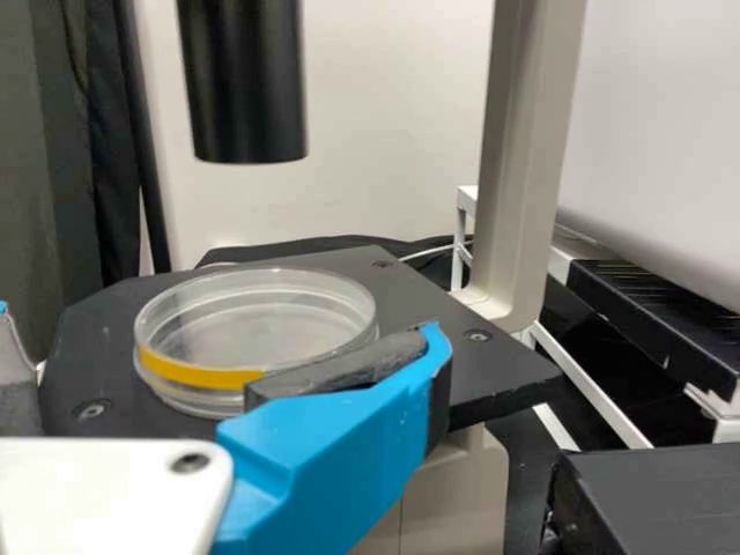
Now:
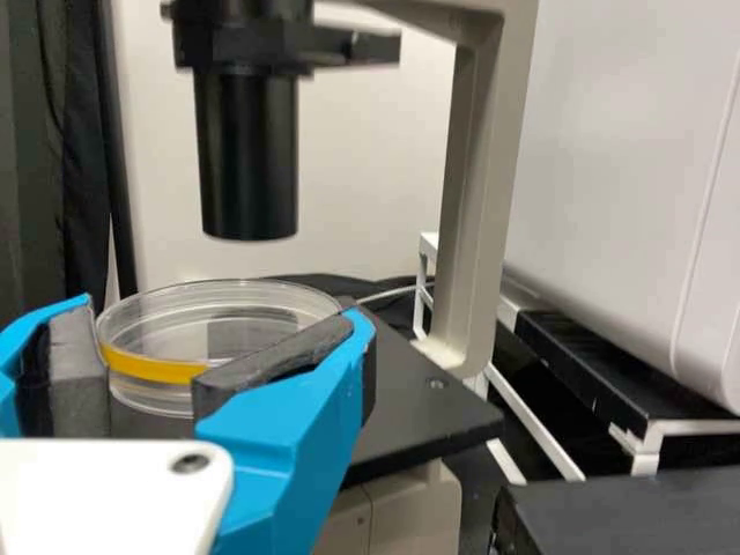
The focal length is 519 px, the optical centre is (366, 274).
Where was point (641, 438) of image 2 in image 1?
[727, 399]
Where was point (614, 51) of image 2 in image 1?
out of view
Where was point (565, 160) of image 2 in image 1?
[630, 78]
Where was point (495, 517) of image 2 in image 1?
[551, 491]
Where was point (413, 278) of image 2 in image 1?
[450, 237]
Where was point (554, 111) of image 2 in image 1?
[615, 22]
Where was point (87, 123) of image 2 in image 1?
[110, 82]
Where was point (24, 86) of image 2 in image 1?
[45, 45]
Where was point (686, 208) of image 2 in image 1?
out of view
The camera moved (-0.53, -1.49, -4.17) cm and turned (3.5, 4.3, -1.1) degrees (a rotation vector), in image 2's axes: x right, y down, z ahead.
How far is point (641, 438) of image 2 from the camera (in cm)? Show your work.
Same point in image 1: (727, 399)
Lens distortion: small
With the camera's turn undone = (727, 399) rotated by (-3.5, -4.3, 1.1) degrees = (675, 433)
Disparity in x = 675 − 641 = 34 px
Pixels from centre = 675 − 366 = 309 px
Depth = (focal length × move right − pixels from centre × move ahead) ÷ disparity = (519 × (-0.53) − 309 × (-4.17)) ÷ 34 = (-275.07 − (-1288.53)) ÷ 34 = 1013.46 ÷ 34 = 29.8 cm
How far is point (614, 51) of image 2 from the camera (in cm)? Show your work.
Same point in image 1: out of view, so can't triangulate
Depth ≈ 35.1 cm
